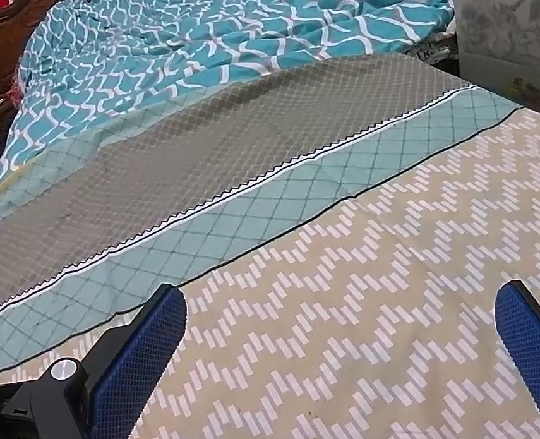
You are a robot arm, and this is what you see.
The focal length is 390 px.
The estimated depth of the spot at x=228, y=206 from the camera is 0.370 m.
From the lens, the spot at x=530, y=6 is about 0.424 m away.
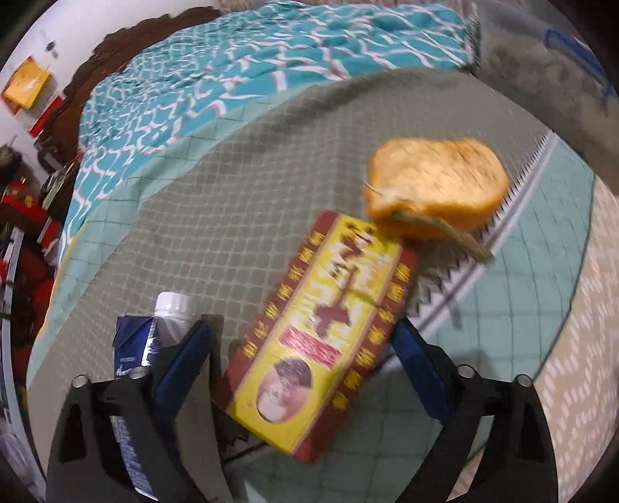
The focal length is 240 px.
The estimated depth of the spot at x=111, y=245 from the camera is 0.204 m.
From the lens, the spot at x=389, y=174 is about 0.109 m away.
